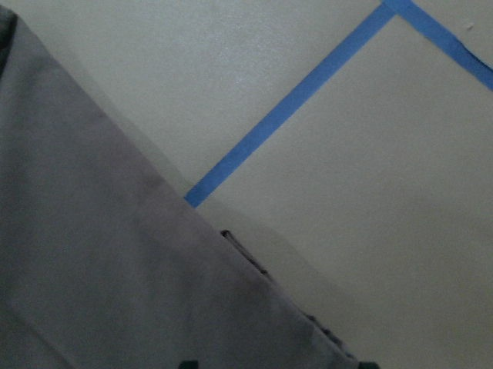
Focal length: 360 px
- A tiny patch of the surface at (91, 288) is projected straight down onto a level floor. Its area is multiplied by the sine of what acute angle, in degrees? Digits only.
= 84
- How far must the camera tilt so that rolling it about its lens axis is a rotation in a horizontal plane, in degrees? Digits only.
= 14
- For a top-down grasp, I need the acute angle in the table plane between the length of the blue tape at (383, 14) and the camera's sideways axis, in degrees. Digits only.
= 43
